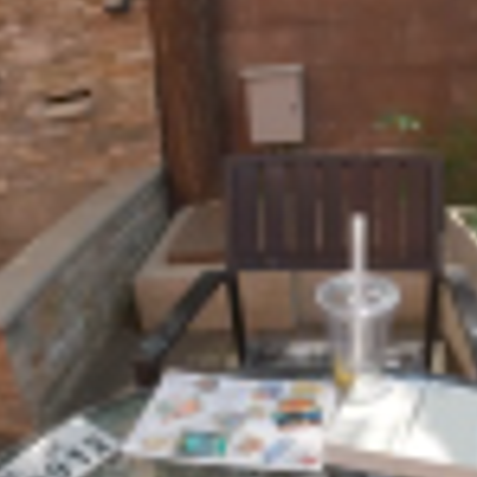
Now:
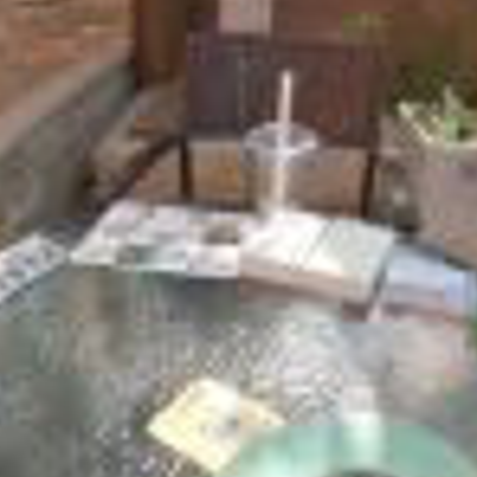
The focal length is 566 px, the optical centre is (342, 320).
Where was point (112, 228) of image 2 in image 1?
[168, 408]
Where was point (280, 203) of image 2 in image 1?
[360, 367]
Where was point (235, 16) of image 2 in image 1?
[266, 126]
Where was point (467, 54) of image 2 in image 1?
out of view
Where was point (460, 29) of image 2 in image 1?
out of view
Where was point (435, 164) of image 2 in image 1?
out of view
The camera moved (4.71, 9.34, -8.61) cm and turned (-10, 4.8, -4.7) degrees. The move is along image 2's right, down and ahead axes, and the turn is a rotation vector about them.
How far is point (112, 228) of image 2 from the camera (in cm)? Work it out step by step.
Same point in image 1: (168, 408)
Lens distortion: too large to triangulate
Depth ≈ 68.0 cm
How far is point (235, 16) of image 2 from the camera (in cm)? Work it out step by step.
Same point in image 1: (266, 126)
Lens distortion: too large to triangulate
Depth ≈ 285.5 cm
